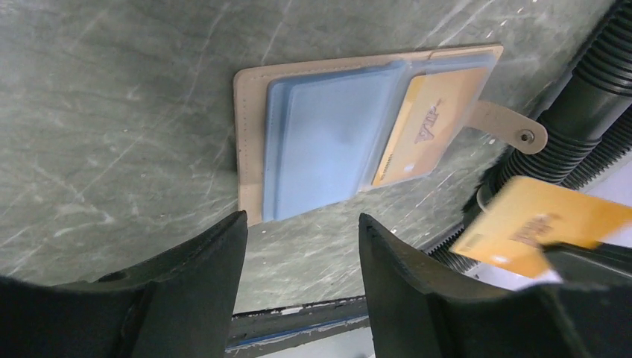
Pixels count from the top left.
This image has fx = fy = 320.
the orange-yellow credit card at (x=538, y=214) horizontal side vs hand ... right
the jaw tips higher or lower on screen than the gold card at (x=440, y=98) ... lower
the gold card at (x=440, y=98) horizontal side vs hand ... right
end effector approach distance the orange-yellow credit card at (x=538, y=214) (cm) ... 1.1
